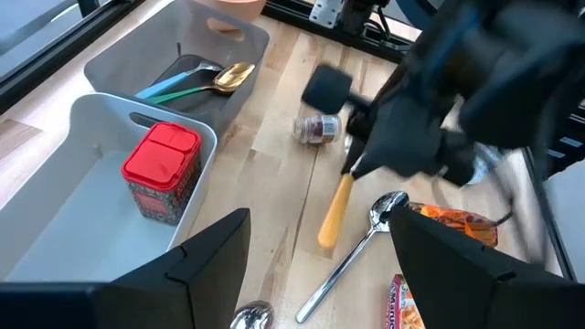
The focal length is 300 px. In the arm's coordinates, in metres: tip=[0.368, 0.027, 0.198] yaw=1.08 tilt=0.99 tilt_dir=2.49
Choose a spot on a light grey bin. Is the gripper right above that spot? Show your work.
Light grey bin: pixel (55, 197)
Where the gripper would land: (254, 315)
Error right in the image ~ -0.198 m
Error up in the image ~ 0.088 m
Image right, in the arm's axes = (cos(yaw), sin(yaw)) = (cos(1.08), sin(1.08)) = (0.471, 0.882)
Image up, in the arm's axes = (-sin(yaw), cos(yaw)) = (-0.882, 0.471)
Move = error right * image right + error up * image up = -0.198 * (0.471, 0.882) + 0.088 * (-0.882, 0.471) = (-0.171, -0.133) m
Goal = tip + move = (0.368, 0.027) + (-0.171, -0.133) = (0.197, -0.106) m
Distance to move = sqrt((-0.171)**2 + (-0.133)**2) = 0.217 m
Lined up (within 0.02 m)? 0.217 >= 0.02, so no
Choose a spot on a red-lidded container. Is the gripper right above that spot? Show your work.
Red-lidded container: pixel (160, 172)
Where the gripper would land: (254, 315)
Error right in the image ~ -0.096 m
Error up in the image ~ 0.090 m
Image right, in the arm's axes = (cos(yaw), sin(yaw)) = (cos(1.08), sin(1.08)) = (0.471, 0.882)
Image up, in the arm's axes = (-sin(yaw), cos(yaw)) = (-0.882, 0.471)
Move = error right * image right + error up * image up = -0.096 * (0.471, 0.882) + 0.090 * (-0.882, 0.471) = (-0.125, -0.042) m
Goal = tip + move = (0.368, 0.027) + (-0.125, -0.042) = (0.243, -0.015) m
Distance to move = sqrt((-0.125)**2 + (-0.042)**2) = 0.132 m
Lined up (within 0.02 m)? 0.132 >= 0.02, so no
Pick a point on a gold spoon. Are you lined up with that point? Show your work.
Gold spoon: pixel (234, 75)
Where the gripper would land: (254, 315)
Error right in the image ~ -0.057 m
Error up in the image ~ 0.306 m
Image right, in the arm's axes = (cos(yaw), sin(yaw)) = (cos(1.08), sin(1.08)) = (0.471, 0.882)
Image up, in the arm's axes = (-sin(yaw), cos(yaw)) = (-0.882, 0.471)
Move = error right * image right + error up * image up = -0.057 * (0.471, 0.882) + 0.306 * (-0.882, 0.471) = (-0.297, 0.094) m
Goal = tip + move = (0.368, 0.027) + (-0.297, 0.094) = (0.071, 0.121) m
Distance to move = sqrt((-0.297)**2 + 0.094**2) = 0.312 m
Lined up (within 0.02 m)? 0.312 >= 0.02, so no
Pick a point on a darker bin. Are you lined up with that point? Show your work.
Darker bin: pixel (242, 41)
Where the gripper would land: (254, 315)
Error right in the image ~ -0.053 m
Error up in the image ~ 0.353 m
Image right, in the arm's axes = (cos(yaw), sin(yaw)) = (cos(1.08), sin(1.08)) = (0.471, 0.882)
Image up, in the arm's axes = (-sin(yaw), cos(yaw)) = (-0.882, 0.471)
Move = error right * image right + error up * image up = -0.053 * (0.471, 0.882) + 0.353 * (-0.882, 0.471) = (-0.336, 0.120) m
Goal = tip + move = (0.368, 0.027) + (-0.336, 0.120) = (0.032, 0.147) m
Distance to move = sqrt((-0.336)**2 + 0.120**2) = 0.357 m
Lined up (within 0.02 m)? 0.357 >= 0.02, so no
